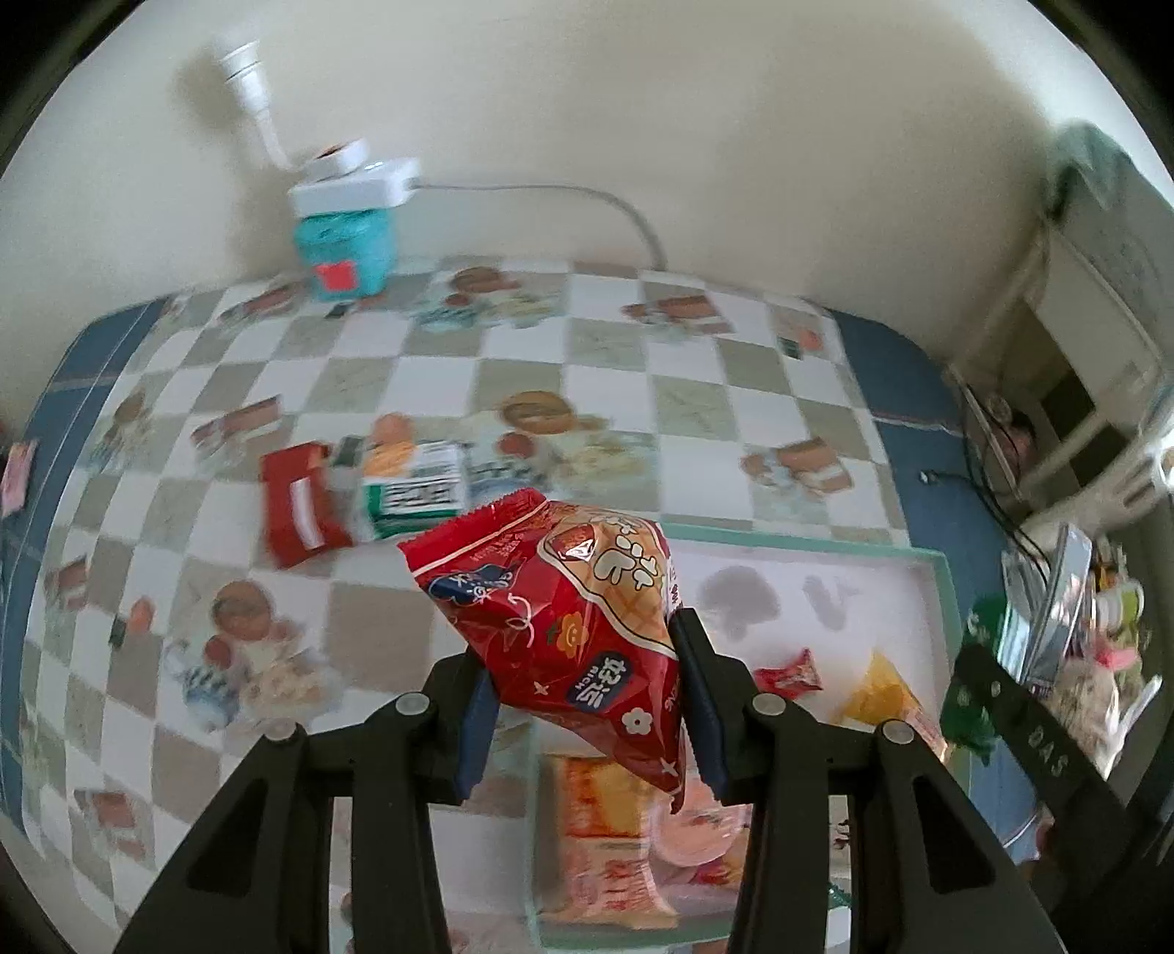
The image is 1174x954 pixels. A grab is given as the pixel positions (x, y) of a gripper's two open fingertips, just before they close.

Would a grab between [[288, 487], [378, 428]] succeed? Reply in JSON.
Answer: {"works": false, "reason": "finger_hits_object"}

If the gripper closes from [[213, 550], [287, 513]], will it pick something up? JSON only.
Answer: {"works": false, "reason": "finger_hits_object"}

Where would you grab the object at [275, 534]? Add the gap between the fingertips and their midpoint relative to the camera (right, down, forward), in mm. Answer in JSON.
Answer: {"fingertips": [[259, 523], [353, 478]], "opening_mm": 75, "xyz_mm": [-182, -1, 252]}

